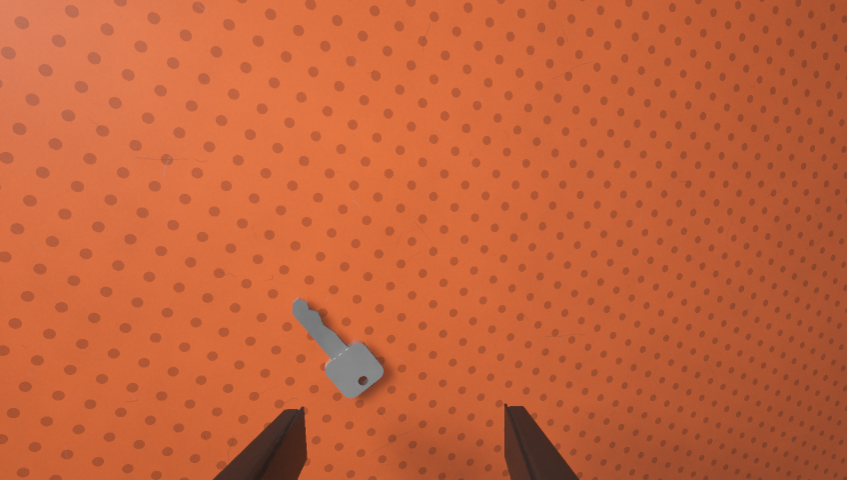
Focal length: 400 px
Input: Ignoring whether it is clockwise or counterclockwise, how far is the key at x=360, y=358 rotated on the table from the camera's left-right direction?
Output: about 55°
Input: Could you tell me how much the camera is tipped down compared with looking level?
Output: about 74°
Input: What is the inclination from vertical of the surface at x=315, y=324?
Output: about 89°
